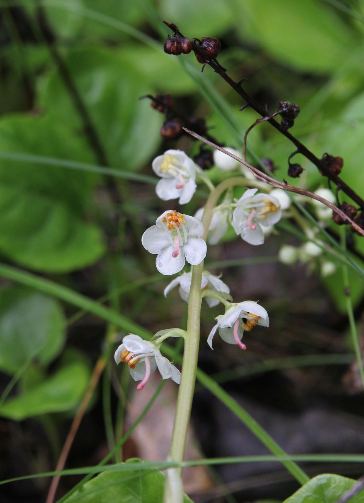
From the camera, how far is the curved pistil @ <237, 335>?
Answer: The curved pistil @ <237, 335> has a depth from the camera of 15.9 cm.
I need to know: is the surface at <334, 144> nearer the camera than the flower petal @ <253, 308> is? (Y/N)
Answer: N
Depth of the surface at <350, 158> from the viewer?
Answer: The distance from the camera to the surface at <350, 158> is 25.0 cm.
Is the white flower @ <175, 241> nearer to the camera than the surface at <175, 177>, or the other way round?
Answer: Depth-wise, of the surface at <175, 177> and the white flower @ <175, 241>, the nearer is the white flower @ <175, 241>.
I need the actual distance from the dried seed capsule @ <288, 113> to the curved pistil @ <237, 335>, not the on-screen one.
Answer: The straight-line distance between the dried seed capsule @ <288, 113> and the curved pistil @ <237, 335> is 5.5 cm.
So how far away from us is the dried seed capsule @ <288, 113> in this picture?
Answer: The dried seed capsule @ <288, 113> is at a depth of 17.3 cm.
